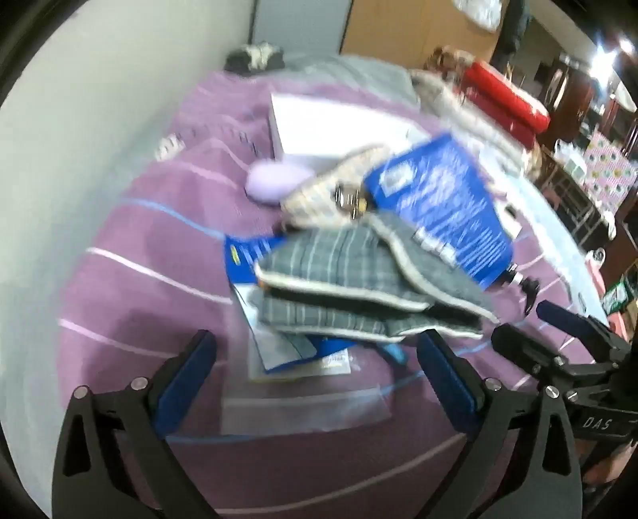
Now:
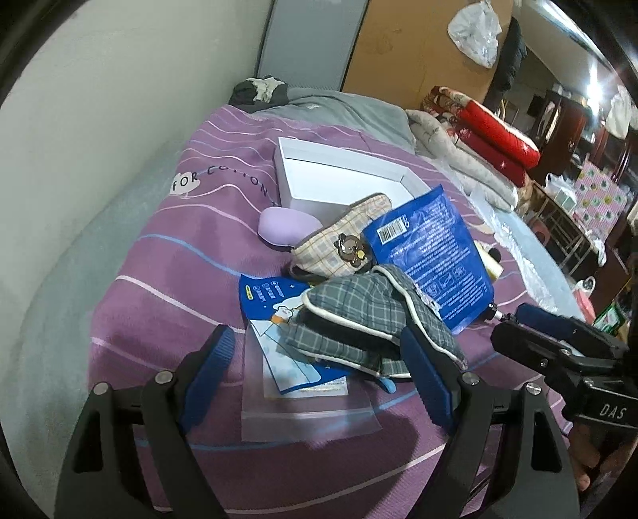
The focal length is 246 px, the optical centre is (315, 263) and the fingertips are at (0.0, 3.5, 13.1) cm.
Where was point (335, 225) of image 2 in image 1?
[332, 174]
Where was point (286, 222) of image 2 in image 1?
[277, 177]
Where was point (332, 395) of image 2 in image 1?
[330, 373]
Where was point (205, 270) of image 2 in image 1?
[186, 235]
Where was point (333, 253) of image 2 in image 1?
[330, 205]
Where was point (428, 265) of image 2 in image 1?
[440, 218]
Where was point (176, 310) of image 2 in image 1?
[153, 282]
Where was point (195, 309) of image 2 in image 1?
[176, 278]
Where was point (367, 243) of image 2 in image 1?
[369, 193]
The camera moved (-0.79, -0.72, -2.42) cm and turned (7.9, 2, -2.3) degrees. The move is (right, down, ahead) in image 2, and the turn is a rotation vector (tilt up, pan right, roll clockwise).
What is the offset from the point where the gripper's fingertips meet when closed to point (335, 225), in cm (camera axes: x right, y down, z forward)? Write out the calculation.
In image 1: (332, 174)
Lens distortion: too large to triangulate
Depth ≈ 18.7 cm
Right of the camera = (x - centre x) * depth / focal length = (335 - 315) * 18.7 / 246 = 1.5 cm
Down from the camera = (y - centre y) * depth / focal length = (225 - 263) * 18.7 / 246 = -2.9 cm
Offset = (right, down, depth) - fingertips = (1.5, -2.9, 18.7) - (0.0, 3.5, 13.1) = (1.5, -6.4, 5.6) cm
Would closing now pinch that exact spot? no
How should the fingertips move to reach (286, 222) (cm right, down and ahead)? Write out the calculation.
In image 1: (277, 177)
Lens distortion: too large to triangulate
Depth ≈ 20.7 cm
Right of the camera = (x - centre x) * depth / focal length = (286 - 315) * 20.7 / 246 = -2.4 cm
Down from the camera = (y - centre y) * depth / focal length = (222 - 263) * 20.7 / 246 = -3.4 cm
Offset = (right, down, depth) - fingertips = (-2.4, -3.4, 20.7) - (0.0, 3.5, 13.1) = (-2.4, -6.9, 7.6) cm
Would closing now pinch that exact spot? no
